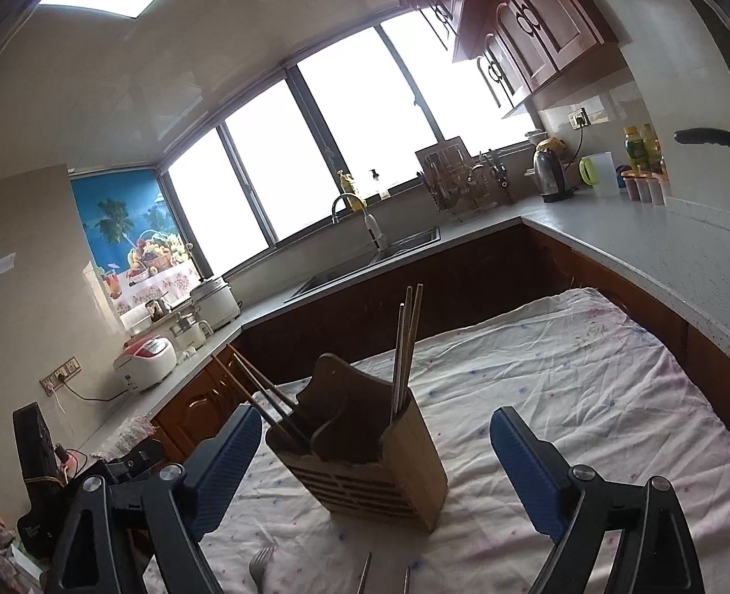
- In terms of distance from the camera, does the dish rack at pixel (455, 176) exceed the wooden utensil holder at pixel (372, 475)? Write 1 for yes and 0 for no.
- 1
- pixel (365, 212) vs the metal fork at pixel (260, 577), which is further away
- Pixel (365, 212)
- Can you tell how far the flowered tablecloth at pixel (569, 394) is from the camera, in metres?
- ~0.294 metres
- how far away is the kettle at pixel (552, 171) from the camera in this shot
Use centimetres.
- ~98.0 centimetres
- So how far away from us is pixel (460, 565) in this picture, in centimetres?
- ~17.9 centimetres
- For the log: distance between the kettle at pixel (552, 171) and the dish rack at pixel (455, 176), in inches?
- ~20.4 inches
